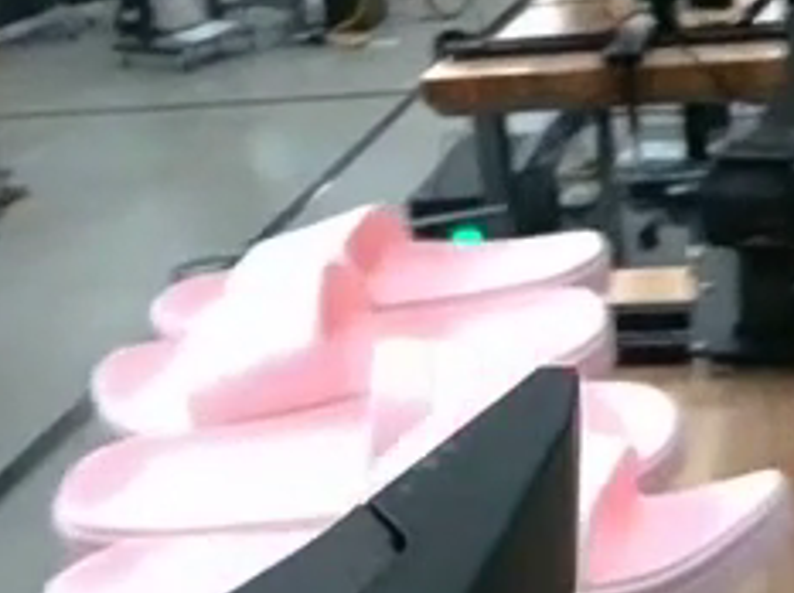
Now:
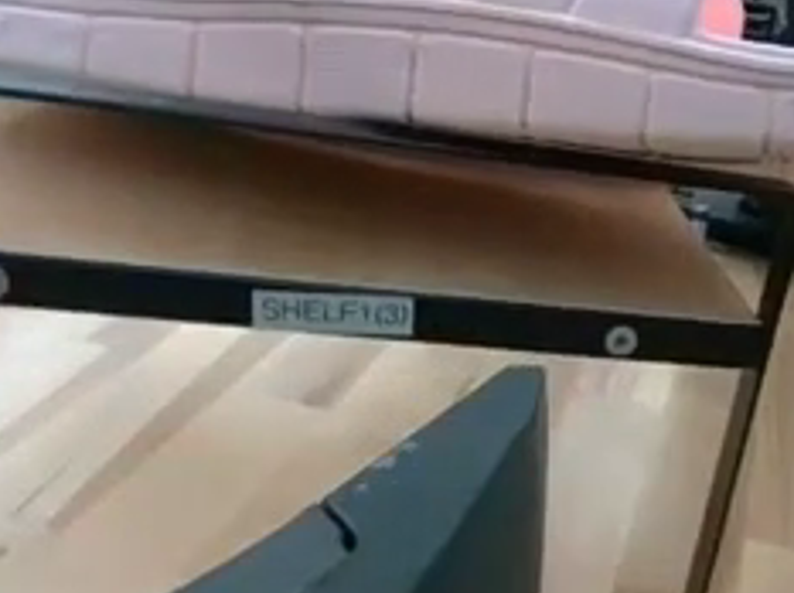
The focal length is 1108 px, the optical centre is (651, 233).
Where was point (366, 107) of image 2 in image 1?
out of view
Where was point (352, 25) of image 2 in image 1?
out of view
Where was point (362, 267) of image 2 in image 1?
out of view
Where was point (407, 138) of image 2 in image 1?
out of view
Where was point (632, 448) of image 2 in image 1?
out of view
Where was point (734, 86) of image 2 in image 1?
out of view
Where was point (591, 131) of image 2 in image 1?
out of view
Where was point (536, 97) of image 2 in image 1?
out of view
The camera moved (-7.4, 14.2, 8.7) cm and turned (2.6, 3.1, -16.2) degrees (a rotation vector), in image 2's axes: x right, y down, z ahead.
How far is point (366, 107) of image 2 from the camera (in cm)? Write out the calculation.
In image 1: out of view, so can't triangulate
Depth by eye ≈ 22.5 cm
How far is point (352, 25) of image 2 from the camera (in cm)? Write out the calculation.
In image 1: out of view, so can't triangulate
Depth by eye ≈ 22.3 cm
